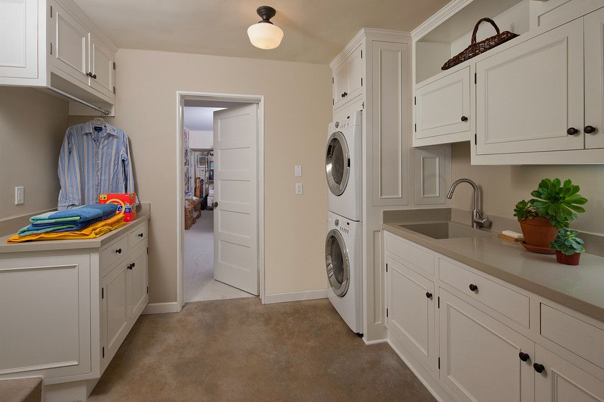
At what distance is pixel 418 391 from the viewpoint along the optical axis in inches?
72.1

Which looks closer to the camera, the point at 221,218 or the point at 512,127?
the point at 512,127

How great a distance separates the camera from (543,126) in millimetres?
1358

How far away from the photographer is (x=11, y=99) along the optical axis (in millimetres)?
1931

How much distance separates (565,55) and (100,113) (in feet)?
10.3

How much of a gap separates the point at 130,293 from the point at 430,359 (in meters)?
2.09

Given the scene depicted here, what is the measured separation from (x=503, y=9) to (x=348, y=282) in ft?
6.83

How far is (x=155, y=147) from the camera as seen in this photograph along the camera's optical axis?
279 centimetres

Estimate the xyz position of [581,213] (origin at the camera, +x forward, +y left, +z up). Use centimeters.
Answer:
(149, -135, -6)

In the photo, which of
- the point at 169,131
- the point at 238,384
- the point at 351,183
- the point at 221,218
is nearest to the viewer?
the point at 238,384

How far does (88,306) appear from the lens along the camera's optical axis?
1.71m

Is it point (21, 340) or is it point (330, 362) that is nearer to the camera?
point (21, 340)

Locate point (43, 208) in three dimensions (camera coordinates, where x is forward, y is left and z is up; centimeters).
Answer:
(227, 191, -6)

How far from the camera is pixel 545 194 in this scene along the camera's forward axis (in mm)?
1338

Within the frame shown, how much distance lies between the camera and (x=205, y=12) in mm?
2082

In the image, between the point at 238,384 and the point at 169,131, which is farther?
the point at 169,131

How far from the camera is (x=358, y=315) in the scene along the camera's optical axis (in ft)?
7.88

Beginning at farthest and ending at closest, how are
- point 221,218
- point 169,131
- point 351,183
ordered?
point 221,218, point 169,131, point 351,183

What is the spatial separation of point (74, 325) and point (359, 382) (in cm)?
168

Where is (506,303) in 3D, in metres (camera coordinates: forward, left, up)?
(1.24, -0.82, -0.42)

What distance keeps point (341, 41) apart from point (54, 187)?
257cm

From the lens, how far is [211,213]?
9.95 metres

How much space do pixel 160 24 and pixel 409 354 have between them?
2916 mm
